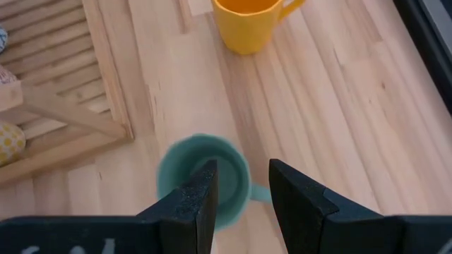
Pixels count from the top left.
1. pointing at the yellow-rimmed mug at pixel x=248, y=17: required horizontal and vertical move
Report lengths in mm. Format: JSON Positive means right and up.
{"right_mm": 16, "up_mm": 81}
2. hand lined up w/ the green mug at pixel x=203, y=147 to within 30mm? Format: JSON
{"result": false}
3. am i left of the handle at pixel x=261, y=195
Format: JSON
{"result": true}
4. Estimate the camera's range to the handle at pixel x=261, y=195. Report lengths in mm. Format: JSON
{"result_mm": 217}
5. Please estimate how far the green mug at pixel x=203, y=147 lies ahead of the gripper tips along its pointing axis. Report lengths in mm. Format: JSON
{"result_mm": 138}
